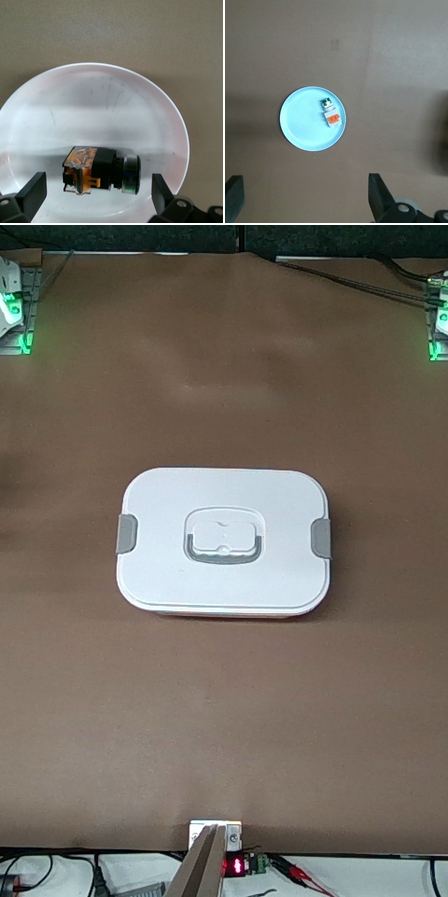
Operator: is it lined up with the blue plate located at x=302, y=124 within 0.03 metres or not
Robot: nope
Operator: 0.94 metres forward along the gripper axis — would that still leave it short of the blue plate located at x=302, y=124?
Robot: nope
